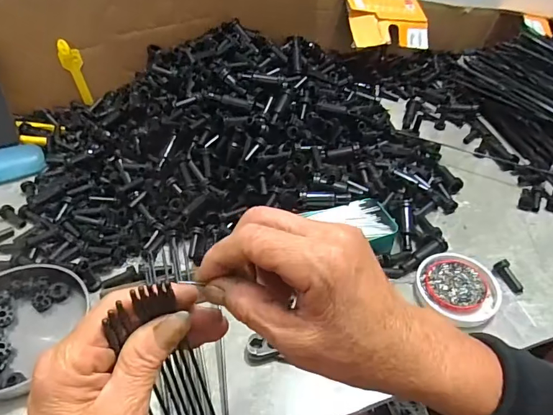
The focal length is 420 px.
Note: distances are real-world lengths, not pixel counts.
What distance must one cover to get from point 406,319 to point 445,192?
430mm

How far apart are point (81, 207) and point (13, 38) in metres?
0.317

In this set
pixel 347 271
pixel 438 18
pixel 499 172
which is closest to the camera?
pixel 347 271

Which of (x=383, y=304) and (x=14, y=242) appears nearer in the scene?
(x=383, y=304)

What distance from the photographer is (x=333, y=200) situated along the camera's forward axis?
0.528 m

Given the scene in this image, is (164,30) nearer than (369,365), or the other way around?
(369,365)

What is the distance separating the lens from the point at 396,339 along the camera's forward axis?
205 mm

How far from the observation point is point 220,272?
224mm

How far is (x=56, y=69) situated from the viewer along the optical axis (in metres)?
0.700

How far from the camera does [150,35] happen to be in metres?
0.692

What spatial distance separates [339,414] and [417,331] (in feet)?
0.700

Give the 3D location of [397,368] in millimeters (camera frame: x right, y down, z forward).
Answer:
(59, 79, 205)

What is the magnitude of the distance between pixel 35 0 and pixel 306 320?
673mm

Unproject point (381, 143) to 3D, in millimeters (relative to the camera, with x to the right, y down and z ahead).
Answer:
(163, -99, 650)

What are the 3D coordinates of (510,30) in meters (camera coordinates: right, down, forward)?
(0.517, -0.392, 0.927)

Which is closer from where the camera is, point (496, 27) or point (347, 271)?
point (347, 271)

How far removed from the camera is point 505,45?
2.759 ft

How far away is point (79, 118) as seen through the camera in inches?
27.97

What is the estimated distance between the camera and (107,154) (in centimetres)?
60.5

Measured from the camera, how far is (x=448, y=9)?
35.74 inches

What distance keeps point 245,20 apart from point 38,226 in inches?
18.84

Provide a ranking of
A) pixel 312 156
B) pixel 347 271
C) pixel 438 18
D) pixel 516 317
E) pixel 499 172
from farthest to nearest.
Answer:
pixel 438 18, pixel 499 172, pixel 312 156, pixel 516 317, pixel 347 271

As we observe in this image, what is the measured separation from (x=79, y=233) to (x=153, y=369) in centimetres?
36.0
